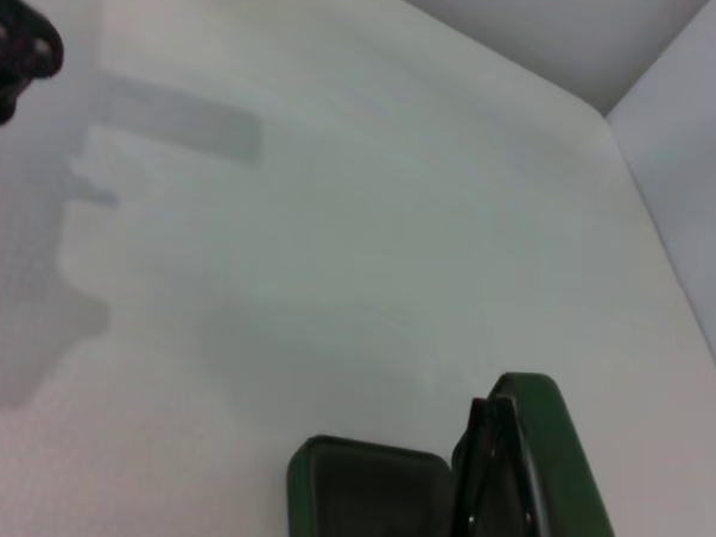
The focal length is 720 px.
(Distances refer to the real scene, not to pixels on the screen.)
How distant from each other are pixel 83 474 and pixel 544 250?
1.220 feet

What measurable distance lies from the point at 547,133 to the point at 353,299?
1.234ft

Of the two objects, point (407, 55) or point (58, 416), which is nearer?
point (58, 416)

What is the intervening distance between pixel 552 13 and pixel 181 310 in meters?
0.578

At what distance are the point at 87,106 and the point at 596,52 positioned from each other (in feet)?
1.922

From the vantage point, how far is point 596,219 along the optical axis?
618 millimetres

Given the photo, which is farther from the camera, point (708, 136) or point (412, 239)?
point (708, 136)

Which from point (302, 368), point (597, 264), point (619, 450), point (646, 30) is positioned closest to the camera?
point (302, 368)

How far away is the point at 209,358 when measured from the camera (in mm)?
310

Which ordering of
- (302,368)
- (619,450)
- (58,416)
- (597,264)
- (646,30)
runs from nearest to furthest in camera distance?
(58,416), (302,368), (619,450), (597,264), (646,30)

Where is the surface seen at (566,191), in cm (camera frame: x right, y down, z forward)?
(18.0, -6.6, 62.0)

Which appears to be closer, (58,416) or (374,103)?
(58,416)

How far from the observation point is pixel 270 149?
42.7 cm

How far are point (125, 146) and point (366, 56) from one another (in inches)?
10.28

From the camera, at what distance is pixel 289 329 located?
0.344 metres

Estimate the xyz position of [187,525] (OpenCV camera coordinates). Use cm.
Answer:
(-6.2, 9.3, 26.2)

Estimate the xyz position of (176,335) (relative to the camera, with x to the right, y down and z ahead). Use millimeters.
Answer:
(-77, 29, 308)

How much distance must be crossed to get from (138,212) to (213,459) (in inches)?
5.00

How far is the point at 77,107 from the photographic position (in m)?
0.363

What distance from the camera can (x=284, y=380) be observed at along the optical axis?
0.324 meters

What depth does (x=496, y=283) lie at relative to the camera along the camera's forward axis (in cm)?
46.8

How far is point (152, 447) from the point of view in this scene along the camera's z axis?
0.273 metres

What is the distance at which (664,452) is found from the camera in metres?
0.453
